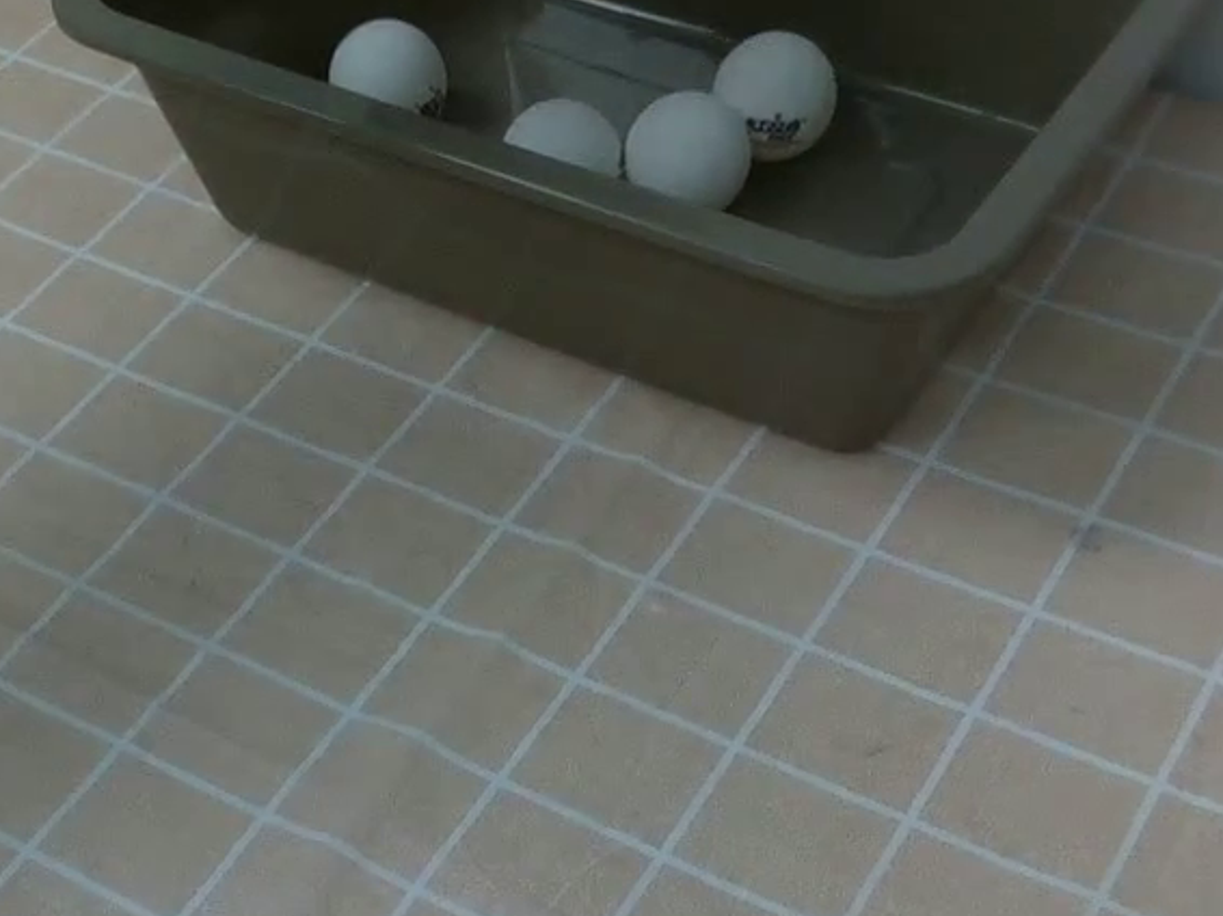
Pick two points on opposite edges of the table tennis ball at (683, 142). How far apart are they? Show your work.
Real size ≈ 3.9 cm
Edge pixels: (632, 127), (749, 162)
Apparent size = √((749 - 632)² + (162 - 127)²) = 122 px
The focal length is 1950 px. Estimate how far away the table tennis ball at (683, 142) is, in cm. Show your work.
Depth = focal length · real size / apparent size = 1950 · 3.9 / 122 = 62.3 cm
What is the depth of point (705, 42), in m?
0.70
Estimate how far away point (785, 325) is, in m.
0.52
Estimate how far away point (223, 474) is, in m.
0.59
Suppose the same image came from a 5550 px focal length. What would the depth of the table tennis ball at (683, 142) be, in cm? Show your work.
Depth = focal length · real size / apparent size = 5550 · 3.9 / 122 = 177.4 cm
